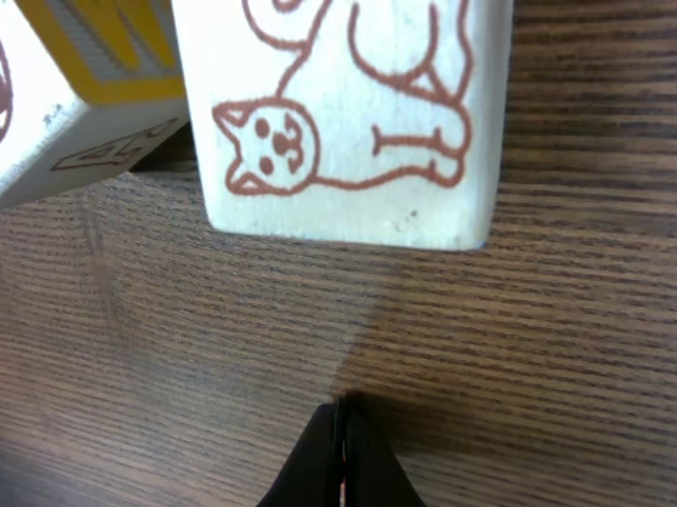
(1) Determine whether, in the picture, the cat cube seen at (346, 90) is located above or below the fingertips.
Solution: above
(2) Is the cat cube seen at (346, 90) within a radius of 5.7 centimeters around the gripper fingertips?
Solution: no
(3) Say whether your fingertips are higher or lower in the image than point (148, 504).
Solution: higher
